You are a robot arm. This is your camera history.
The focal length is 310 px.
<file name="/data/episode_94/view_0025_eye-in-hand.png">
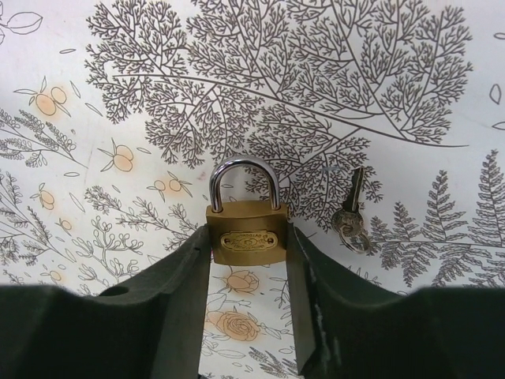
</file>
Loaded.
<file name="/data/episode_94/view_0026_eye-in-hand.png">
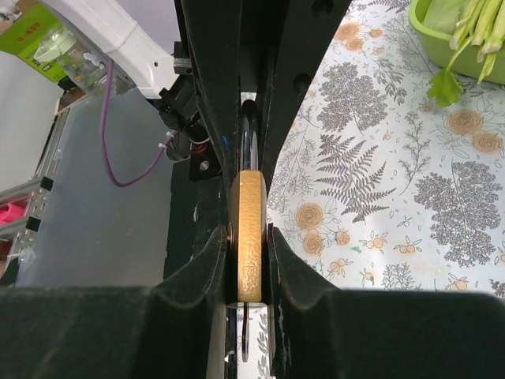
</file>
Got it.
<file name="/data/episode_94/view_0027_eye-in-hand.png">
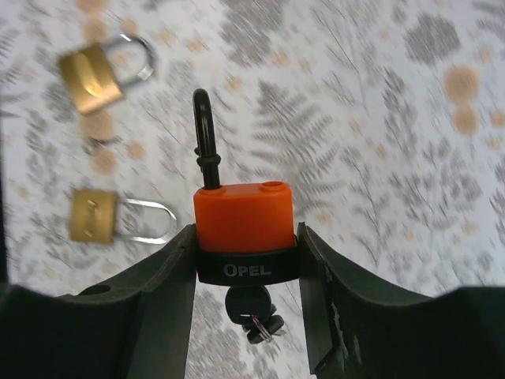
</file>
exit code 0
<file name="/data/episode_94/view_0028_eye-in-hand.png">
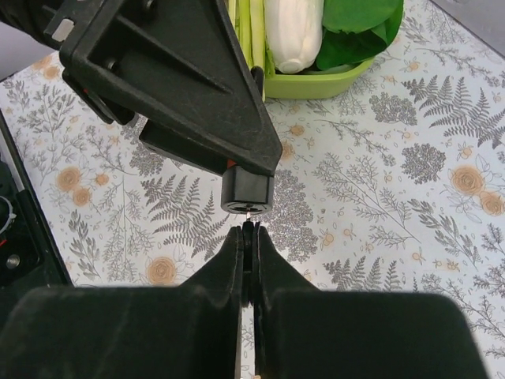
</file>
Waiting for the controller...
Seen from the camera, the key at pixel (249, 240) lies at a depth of 12.3 centimetres.
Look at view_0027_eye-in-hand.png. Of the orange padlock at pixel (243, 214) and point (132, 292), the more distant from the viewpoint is the orange padlock at pixel (243, 214).
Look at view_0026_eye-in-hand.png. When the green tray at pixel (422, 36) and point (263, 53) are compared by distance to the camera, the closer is point (263, 53).
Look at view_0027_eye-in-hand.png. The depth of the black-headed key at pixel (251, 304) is 14.7 centimetres.
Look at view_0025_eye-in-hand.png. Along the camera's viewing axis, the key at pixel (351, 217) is 14.2 centimetres out.
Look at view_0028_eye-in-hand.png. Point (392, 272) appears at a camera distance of 38.3 centimetres.
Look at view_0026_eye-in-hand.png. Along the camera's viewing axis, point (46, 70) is 89.9 centimetres out.
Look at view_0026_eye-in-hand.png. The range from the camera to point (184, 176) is 57.7 centimetres.
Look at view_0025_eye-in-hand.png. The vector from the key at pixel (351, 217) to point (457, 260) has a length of 5.2 centimetres.
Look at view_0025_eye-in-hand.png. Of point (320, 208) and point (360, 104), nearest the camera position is point (360, 104).
